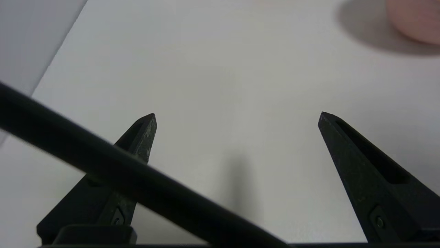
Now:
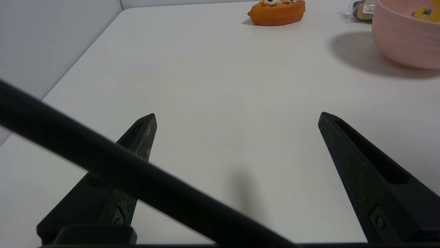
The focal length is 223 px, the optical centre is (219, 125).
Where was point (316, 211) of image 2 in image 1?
[313, 210]
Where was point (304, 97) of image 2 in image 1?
[306, 82]
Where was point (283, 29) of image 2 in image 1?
out of view
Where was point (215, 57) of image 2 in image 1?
[212, 32]
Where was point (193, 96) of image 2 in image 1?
[190, 84]
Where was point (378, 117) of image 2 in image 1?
[382, 106]
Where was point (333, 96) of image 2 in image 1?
[337, 81]
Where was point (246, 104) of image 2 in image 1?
[247, 93]
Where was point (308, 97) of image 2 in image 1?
[311, 83]
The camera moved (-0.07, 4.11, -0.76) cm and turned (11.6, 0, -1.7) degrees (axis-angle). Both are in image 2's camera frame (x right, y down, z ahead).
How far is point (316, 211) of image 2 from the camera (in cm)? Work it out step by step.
Match in image 1: (313, 210)
Lens distortion: small
Corrected for the turn = (313, 210) rotated by (-11.6, 0, 1.7) degrees = (320, 270)
Parallax in y = 270 - 211 = 59 px
Pixels from centre = 270 - 125 = 145 px
Depth = (focal length × move down - pixels from centre × move ahead) / parallax = (223 × 4.11 - 145 × (-0.76)) / 59 = (916.53 - (-110.2)) / 59 = 1026.73 / 59 = 17.4 cm
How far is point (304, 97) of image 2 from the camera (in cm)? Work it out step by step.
Match in image 1: (306, 82)
Lens distortion: small
Corrected for the turn = (306, 82) rotated by (-11.6, 0, 1.7) degrees = (305, 130)
Parallax in y = 130 - 97 = 33 px
Pixels from centre = 130 - 125 = 5 px
Depth = (focal length × move down - pixels from centre × move ahead) / parallax = (223 × 4.11 - 5 × (-0.76)) / 33 = (916.53 - (-3.8)) / 33 = 920.33 / 33 = 27.9 cm
